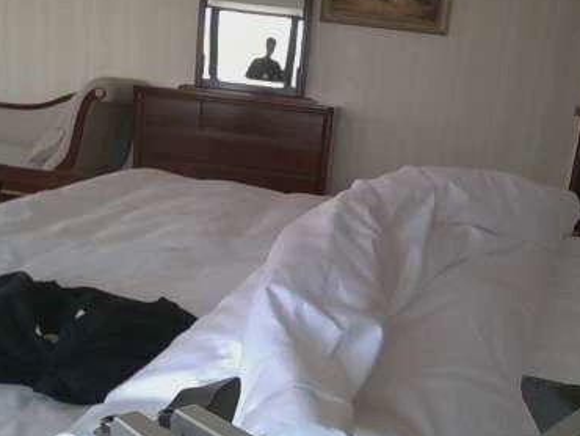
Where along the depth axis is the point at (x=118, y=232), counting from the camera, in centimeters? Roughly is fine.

136 centimeters

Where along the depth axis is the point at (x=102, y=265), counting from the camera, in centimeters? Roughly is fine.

114 centimeters

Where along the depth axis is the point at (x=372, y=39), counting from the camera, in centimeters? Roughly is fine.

382 centimeters

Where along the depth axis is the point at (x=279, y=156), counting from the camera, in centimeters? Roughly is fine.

357 centimeters

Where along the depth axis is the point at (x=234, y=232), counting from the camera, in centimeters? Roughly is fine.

146 centimeters

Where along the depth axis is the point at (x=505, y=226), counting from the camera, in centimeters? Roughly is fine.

119 centimeters

